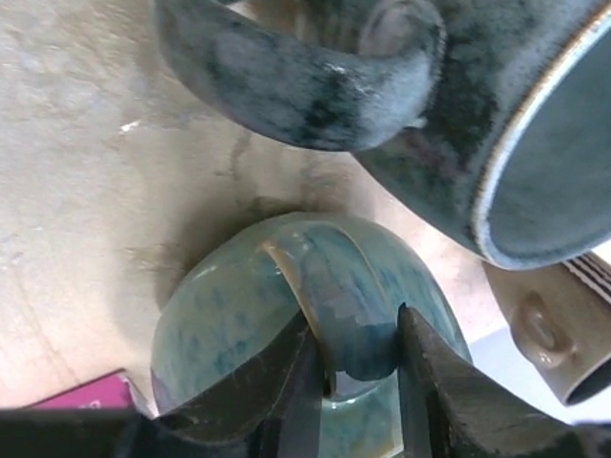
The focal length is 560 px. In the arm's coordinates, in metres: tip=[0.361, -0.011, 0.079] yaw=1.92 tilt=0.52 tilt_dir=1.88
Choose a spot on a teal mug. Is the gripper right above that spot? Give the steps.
Teal mug: pixel (340, 270)
Spot straight below the gripper: (260, 161)
Offset right in the picture ≈ -0.005 m, after correcting for the viewing angle (in raw pixels, the point is right of the landing spot)
Offset up in the picture ≈ 0.020 m, after correcting for the viewing angle (in raw pixels, the point is below the landing spot)
Picture right, in the arm's axes = (cos(yaw), sin(yaw)) = (cos(1.92), sin(1.92)) = (-0.342, 0.940)
Picture up, in the arm's axes = (-sin(yaw), cos(yaw)) = (-0.940, -0.342)
Move = offset right * picture right + offset up * picture up = -0.005 * (-0.342, 0.940) + 0.020 * (-0.940, -0.342) = (-0.017, -0.012) m
Target = tip + move = (0.361, -0.011) + (-0.017, -0.012) = (0.344, -0.023) m
Distance to move = sqrt((-0.017)^2 + (-0.012)^2) = 0.021 m
Lined up (within 0.02 m)? 0.021 >= 0.02, so no
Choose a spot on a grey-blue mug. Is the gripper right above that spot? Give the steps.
Grey-blue mug: pixel (532, 64)
Spot straight below the gripper: (260, 161)
Offset right in the picture ≈ 0.021 m
Offset up in the picture ≈ 0.079 m
Picture right, in the arm's axes = (cos(yaw), sin(yaw)) = (cos(1.92), sin(1.92)) = (-0.342, 0.940)
Picture up, in the arm's axes = (-sin(yaw), cos(yaw)) = (-0.940, -0.342)
Move = offset right * picture right + offset up * picture up = 0.021 * (-0.342, 0.940) + 0.079 * (-0.940, -0.342) = (-0.081, -0.007) m
Target = tip + move = (0.361, -0.011) + (-0.081, -0.007) = (0.280, -0.018) m
Distance to move = sqrt((-0.081)^2 + (-0.007)^2) = 0.081 m
Lined up (within 0.02 m)? 0.081 >= 0.02, so no
